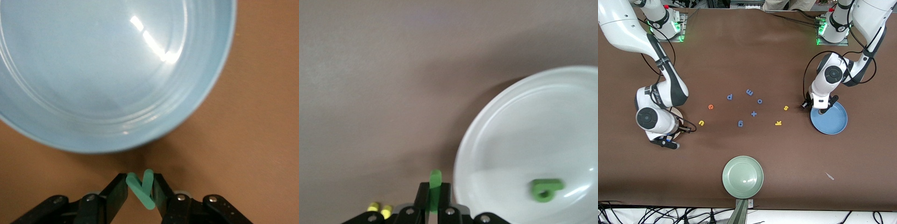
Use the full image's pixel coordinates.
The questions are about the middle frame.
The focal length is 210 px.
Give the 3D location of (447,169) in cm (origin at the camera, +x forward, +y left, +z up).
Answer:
(21.9, 0.1, -6.0)

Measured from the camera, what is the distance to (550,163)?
0.711 ft

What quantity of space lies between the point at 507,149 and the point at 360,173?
0.153 metres

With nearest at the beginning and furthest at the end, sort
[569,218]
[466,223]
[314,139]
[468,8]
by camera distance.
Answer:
[466,223] → [468,8] → [314,139] → [569,218]

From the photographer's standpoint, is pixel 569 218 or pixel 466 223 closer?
pixel 466 223

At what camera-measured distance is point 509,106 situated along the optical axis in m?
0.199

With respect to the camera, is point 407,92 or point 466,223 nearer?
point 466,223

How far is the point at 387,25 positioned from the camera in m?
0.188

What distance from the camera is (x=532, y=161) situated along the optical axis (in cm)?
21.6

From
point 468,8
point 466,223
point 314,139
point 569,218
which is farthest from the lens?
point 569,218

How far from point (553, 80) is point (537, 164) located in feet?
0.289

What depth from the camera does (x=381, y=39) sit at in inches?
7.48

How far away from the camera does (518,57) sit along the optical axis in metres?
0.196

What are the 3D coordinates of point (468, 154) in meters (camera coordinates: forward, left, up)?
(0.198, -0.019, -0.039)

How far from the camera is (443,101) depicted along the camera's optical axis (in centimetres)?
20.3

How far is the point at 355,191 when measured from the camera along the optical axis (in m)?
0.223

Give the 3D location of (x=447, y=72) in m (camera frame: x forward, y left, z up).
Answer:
(0.197, 0.001, 0.036)

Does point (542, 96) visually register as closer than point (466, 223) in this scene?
No

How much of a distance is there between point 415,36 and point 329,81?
0.294 ft

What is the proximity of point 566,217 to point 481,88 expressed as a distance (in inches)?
6.88

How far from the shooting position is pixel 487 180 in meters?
0.218

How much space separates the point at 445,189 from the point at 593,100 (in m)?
0.162

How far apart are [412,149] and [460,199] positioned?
0.068 m
